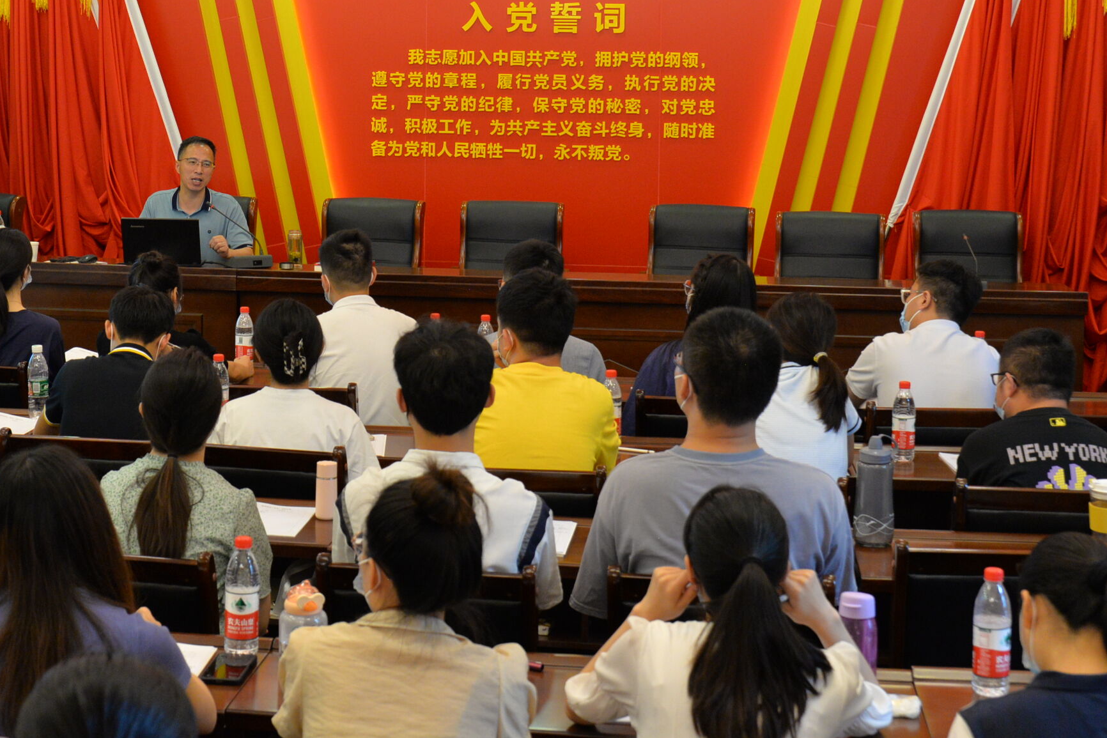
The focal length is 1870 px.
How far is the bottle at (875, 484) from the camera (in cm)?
457.5
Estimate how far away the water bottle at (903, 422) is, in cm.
551.1
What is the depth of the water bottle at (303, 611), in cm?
360.2
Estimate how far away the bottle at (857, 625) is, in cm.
347.1
